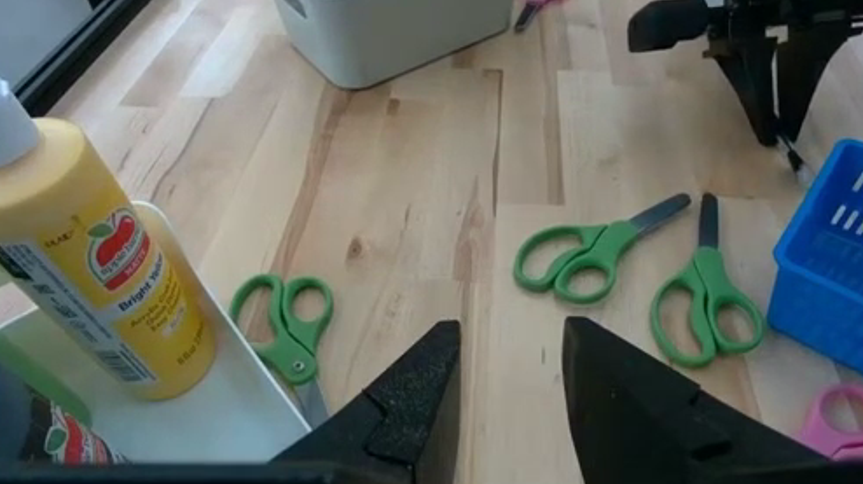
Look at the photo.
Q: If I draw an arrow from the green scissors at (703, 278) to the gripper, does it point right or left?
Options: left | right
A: left
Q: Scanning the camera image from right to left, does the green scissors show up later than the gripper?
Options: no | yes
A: no
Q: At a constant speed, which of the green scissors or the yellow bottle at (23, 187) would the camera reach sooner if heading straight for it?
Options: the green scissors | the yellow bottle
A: the yellow bottle
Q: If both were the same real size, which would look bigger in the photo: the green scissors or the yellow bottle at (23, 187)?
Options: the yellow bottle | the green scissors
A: the yellow bottle
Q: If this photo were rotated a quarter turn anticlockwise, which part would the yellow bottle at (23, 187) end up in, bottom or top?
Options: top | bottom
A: bottom
